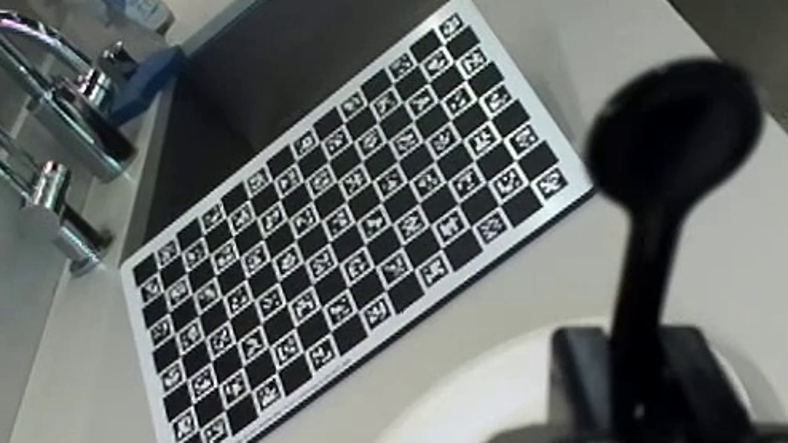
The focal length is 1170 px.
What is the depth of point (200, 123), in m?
1.432
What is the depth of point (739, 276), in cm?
49.4
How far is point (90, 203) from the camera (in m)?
1.239
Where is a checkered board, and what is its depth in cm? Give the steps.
Pixel: (362, 233)
Opposite edges: (144, 377), (530, 91)
Apparent span = √((530 - 144)² + (377 - 91)²) = 480 px
Real span ≈ 29.7 cm
Depth = focal length · real span / apparent span = 1170 · 29.7 / 480 = 72.4 cm
